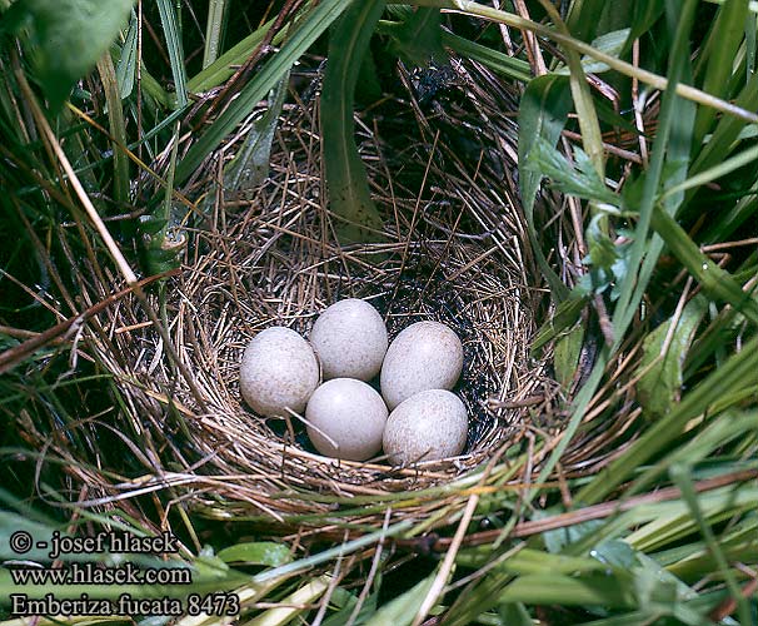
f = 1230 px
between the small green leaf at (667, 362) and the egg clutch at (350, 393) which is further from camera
the egg clutch

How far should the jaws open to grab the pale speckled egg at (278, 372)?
approx. 16 mm

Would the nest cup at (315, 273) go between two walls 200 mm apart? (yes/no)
yes

